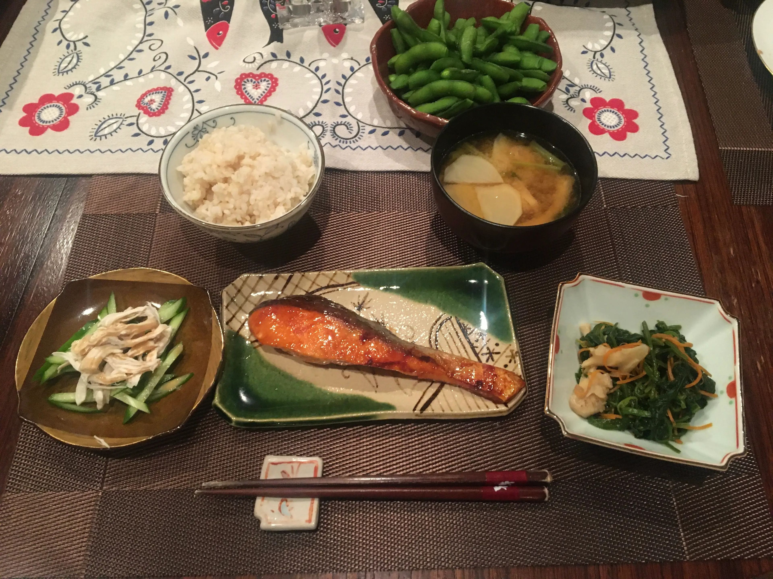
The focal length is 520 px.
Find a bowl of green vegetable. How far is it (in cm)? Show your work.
Position in the image: (118, 359)
Edges: (19, 407), (214, 313)
Apparent size = √((214 − 19)² + (407 − 313)²) = 216 px
Physical size ≈ 14.3 cm
Depth = focal length × physical size / apparent size = 520 × 14.3 / 216 = 34.4 cm
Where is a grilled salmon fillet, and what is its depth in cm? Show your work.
Position in the image: (368, 345)
Edges: (252, 313), (523, 387)
Apparent size = √((523 − 252)² + (387 − 313)²) = 281 px
Physical size ≈ 18.7 cm
Depth = focal length × physical size / apparent size = 520 × 18.7 / 281 = 34.6 cm
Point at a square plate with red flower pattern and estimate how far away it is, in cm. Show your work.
Position in the image: (630, 318)
Edges: (556, 301), (743, 426)
Apparent size = √((743 − 556)² + (426 − 301)²) = 225 px
Physical size ≈ 14.5 cm
Depth = focal length × physical size / apparent size = 520 × 14.5 / 225 = 33.5 cm
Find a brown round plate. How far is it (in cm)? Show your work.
Position in the image: (84, 310)
Edges: (19, 403), (216, 313)
Apparent size = √((216 − 19)² + (403 − 313)²) = 217 px
Physical size ≈ 14.5 cm
Depth = focal length × physical size / apparent size = 520 × 14.5 / 217 = 34.7 cm
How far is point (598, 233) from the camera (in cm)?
42.0
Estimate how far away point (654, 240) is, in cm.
41.6
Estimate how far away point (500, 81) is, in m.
0.423
